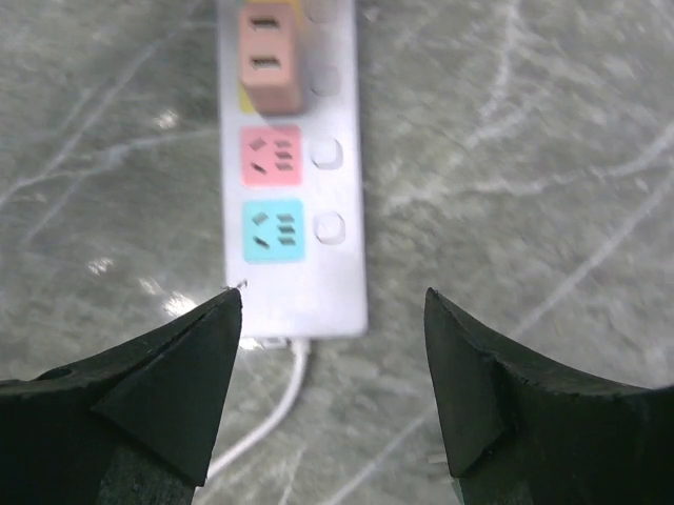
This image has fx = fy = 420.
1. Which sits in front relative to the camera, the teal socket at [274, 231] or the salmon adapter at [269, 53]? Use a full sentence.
Comparing the teal socket at [274, 231] and the salmon adapter at [269, 53], the smaller distance from the camera belongs to the salmon adapter.
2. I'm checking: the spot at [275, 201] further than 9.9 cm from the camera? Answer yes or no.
yes
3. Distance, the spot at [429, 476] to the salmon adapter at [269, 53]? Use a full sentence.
distance from the spot at [429, 476] to the salmon adapter at [269, 53] is roughly 25.6 cm
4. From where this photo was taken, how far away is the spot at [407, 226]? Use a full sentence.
The depth of the spot at [407, 226] is 26.0 cm.
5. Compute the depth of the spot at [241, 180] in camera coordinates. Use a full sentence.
The camera is separated from the spot at [241, 180] by 23.1 cm.
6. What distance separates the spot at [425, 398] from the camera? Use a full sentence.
The camera is separated from the spot at [425, 398] by 25.8 cm.
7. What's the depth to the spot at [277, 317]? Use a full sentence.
The camera sees the spot at [277, 317] at a depth of 22.9 cm.
